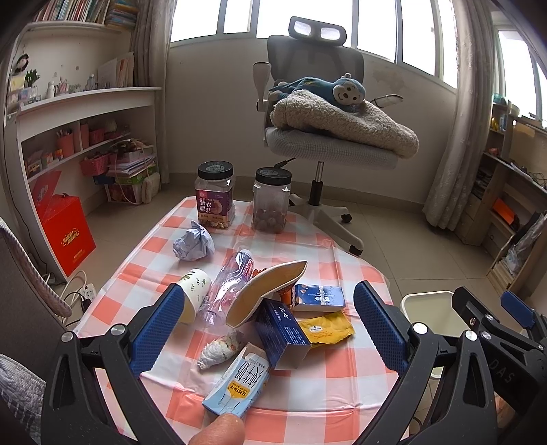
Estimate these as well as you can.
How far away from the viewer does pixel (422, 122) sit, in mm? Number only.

1049

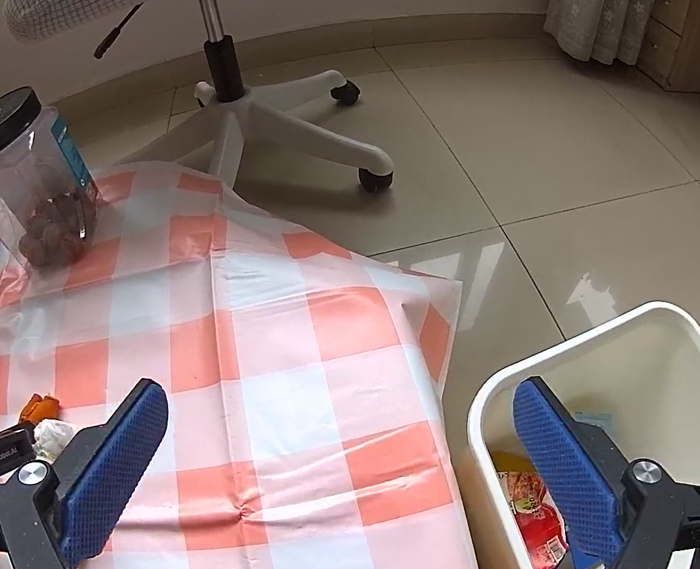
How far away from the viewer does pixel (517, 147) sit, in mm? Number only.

808

